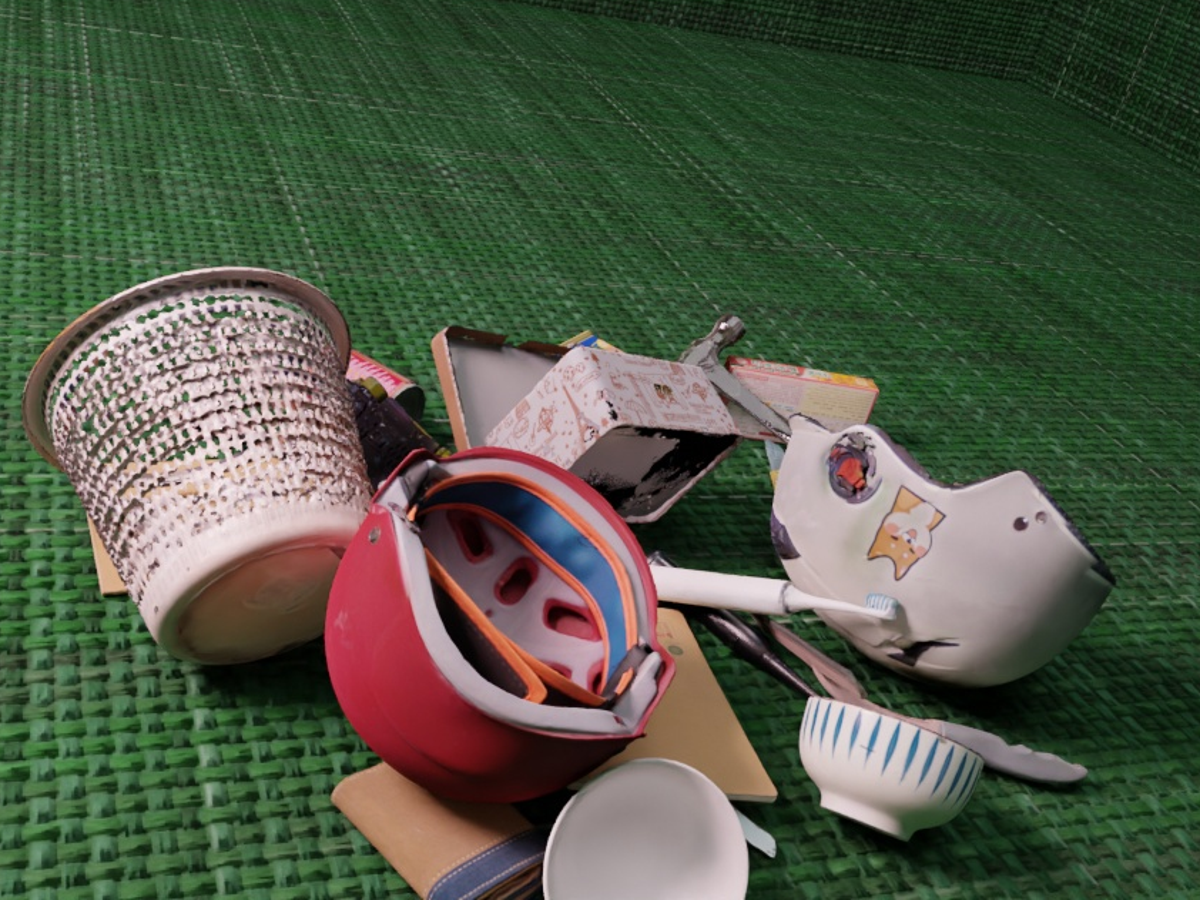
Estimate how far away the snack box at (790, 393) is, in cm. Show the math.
Edge pixels: (722, 400), (867, 420)
True size across the line of sight: about 14.7 cm
Size in the image = sqrt((867 - 722)^2 + (420 - 400)^2) = 146 px
Focal length: about 1310 px
Distance = focal length * true size / size in the image = 1310 * 14.7 / 146 = 131.9 cm
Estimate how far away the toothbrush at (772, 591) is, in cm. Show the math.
Edge pixels: (654, 582), (897, 613)
True size across the line of sight: about 18.1 cm
Size in the image = sqrt((897 - 654)^2 + (613 - 582)^2) = 245 px
Distance = focal length * true size / size in the image = 1310 * 18.1 / 245 = 96.8 cm
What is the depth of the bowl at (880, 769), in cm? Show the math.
Edge pixels: (799, 732), (966, 804)
True size across the line of sight: about 11.8 cm
Size in the image = sqrt((966 - 799)^2 + (804 - 732)^2) = 182 px
Distance = focal length * true size / size in the image = 1310 * 11.8 / 182 = 84.9 cm
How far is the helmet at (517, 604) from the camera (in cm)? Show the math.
Edge pixels: (497, 449), (497, 804)
True size across the line of sight: about 21.5 cm
Size in the image = 804 - 449 = 355 px
Distance = focal length * true size / size in the image = 1310 * 21.5 / 355 = 79.3 cm
